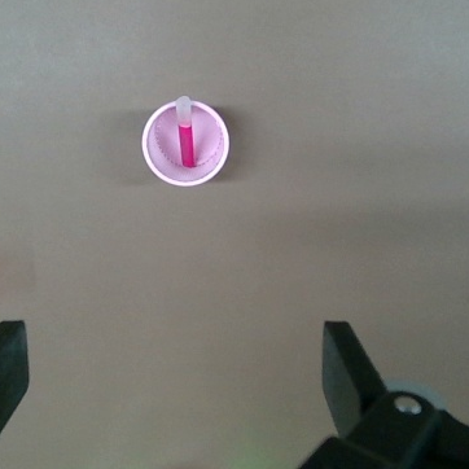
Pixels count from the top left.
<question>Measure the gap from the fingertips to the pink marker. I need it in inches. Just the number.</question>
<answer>14.1</answer>
